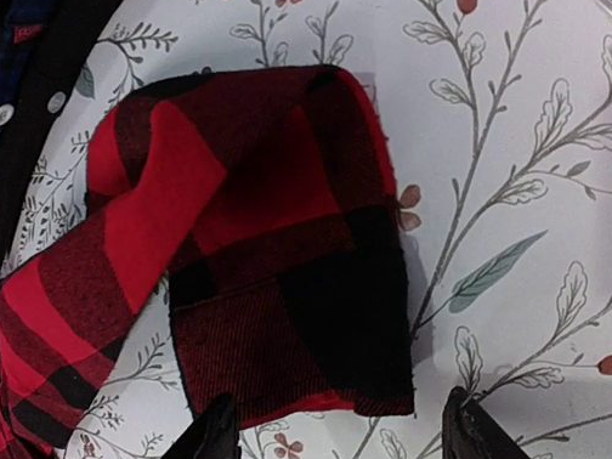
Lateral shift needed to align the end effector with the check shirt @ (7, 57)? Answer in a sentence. The arm's lateral step to align the jaws with the check shirt @ (7, 57) is 141 millimeters to the left.
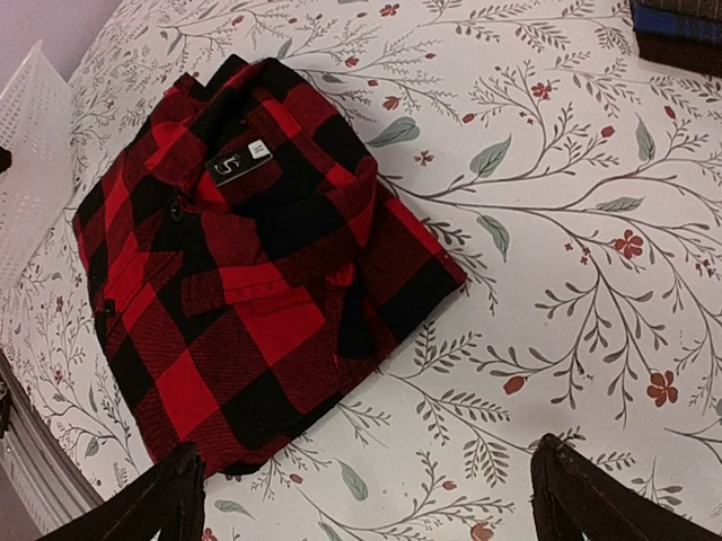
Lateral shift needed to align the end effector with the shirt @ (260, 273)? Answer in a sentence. The arm's lateral step to align the jaws with the shirt @ (260, 273) is 51 millimeters to the left.
